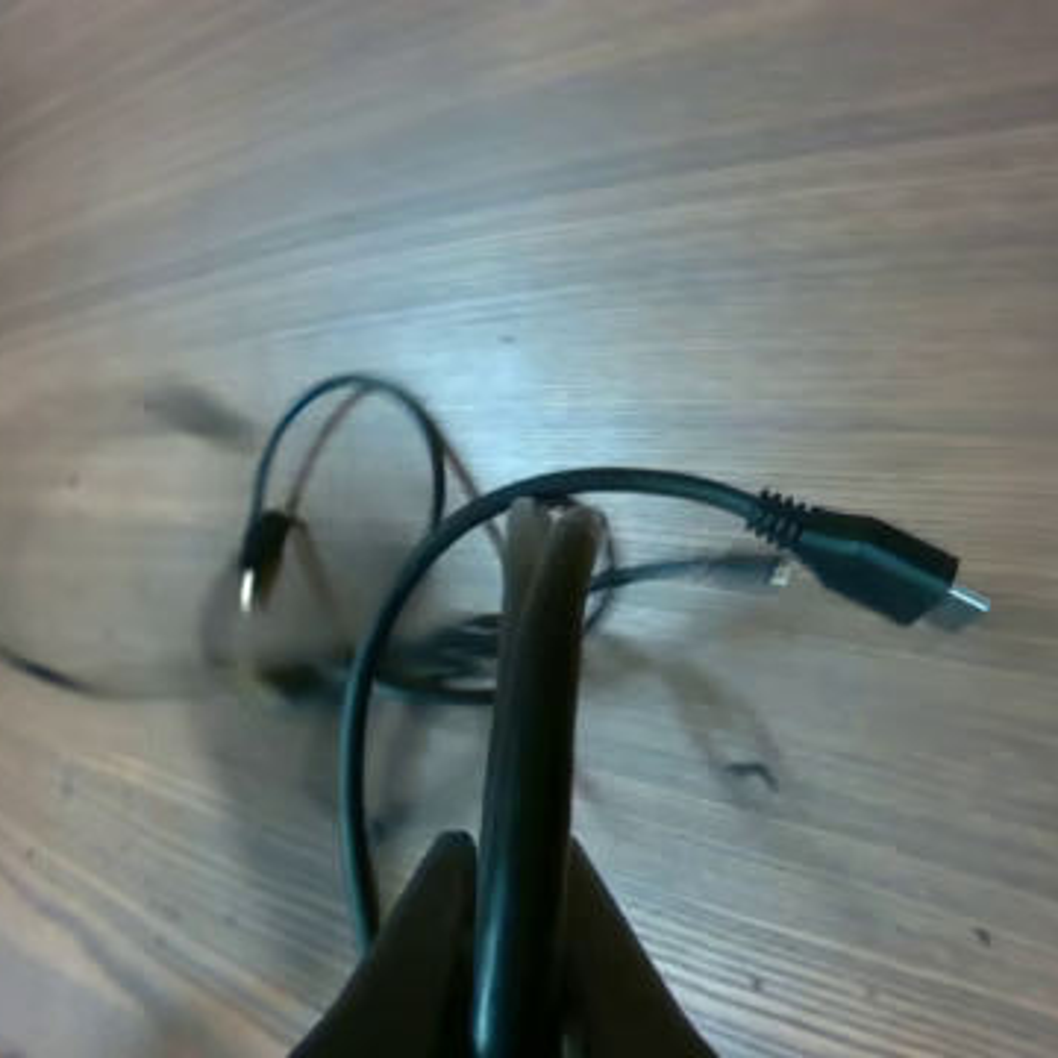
(1) Confirm or deny: the plug @ [862, 556] is wider than 12 mm.
Solution: Yes.
(2) Length of the plug @ [862, 556] (longest side)?
Solution: Approx. 78 mm.
(3) For this image, determine the depth of the plug @ [862, 556].
Solution: Approx. 316 mm.
